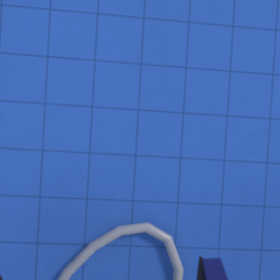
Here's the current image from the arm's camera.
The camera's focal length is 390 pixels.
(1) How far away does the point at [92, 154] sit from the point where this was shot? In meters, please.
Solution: 0.139 m
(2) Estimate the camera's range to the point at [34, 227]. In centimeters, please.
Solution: 13.8 cm
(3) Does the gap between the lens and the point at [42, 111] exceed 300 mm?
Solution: No
